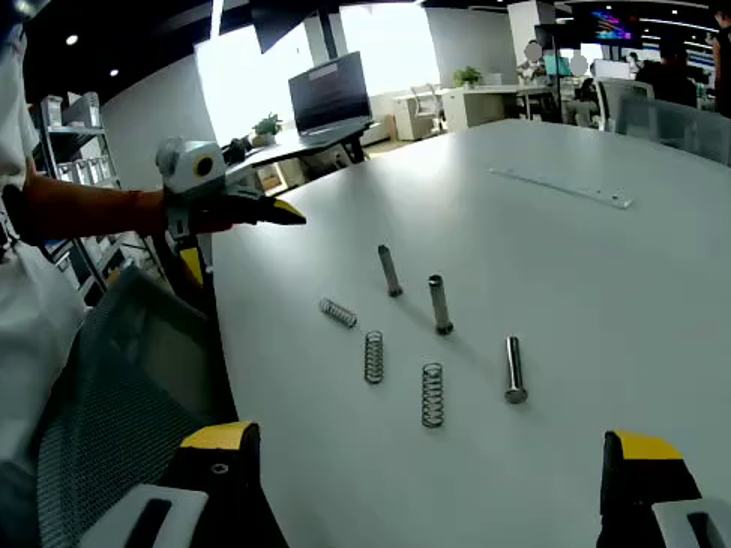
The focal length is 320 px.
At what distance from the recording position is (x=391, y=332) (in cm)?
30.2

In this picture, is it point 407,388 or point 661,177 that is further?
point 661,177

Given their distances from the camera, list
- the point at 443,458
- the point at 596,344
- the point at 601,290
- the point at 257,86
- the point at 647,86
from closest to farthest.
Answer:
the point at 443,458 → the point at 596,344 → the point at 601,290 → the point at 647,86 → the point at 257,86

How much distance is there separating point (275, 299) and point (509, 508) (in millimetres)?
357

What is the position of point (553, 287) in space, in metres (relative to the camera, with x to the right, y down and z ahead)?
(0.189, 0.013, 0.283)

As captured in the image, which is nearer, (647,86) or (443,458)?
(443,458)

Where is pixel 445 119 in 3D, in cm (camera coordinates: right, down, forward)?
(105.6, -222.2, 406.0)

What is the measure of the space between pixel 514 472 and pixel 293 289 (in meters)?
0.34

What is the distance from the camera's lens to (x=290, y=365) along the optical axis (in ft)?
0.99

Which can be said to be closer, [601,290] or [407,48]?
[601,290]

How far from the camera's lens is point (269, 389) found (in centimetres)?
28.3

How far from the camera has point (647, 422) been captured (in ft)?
0.45

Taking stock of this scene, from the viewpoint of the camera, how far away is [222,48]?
313.3cm

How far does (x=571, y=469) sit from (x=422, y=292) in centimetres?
23.2

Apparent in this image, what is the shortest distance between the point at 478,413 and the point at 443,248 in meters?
0.24

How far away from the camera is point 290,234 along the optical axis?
23.08 inches

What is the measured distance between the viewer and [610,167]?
19.97 inches

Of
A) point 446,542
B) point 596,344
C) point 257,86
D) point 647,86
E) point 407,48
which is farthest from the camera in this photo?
point 407,48

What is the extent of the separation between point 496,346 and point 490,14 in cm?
681.1

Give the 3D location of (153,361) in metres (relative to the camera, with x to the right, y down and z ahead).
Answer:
(-0.235, 0.090, 0.282)

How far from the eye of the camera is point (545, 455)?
158 millimetres

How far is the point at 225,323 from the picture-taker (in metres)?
0.40

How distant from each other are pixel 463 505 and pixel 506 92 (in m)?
4.30
